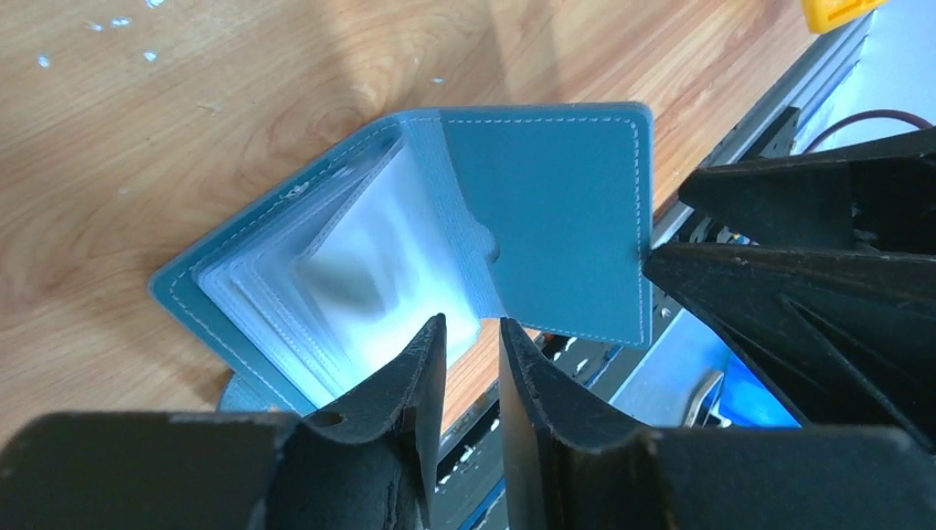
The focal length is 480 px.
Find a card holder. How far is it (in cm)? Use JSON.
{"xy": [466, 214], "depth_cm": 16.6}
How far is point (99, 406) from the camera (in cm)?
12.4
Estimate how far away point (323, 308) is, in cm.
14.2
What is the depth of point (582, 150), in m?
0.128
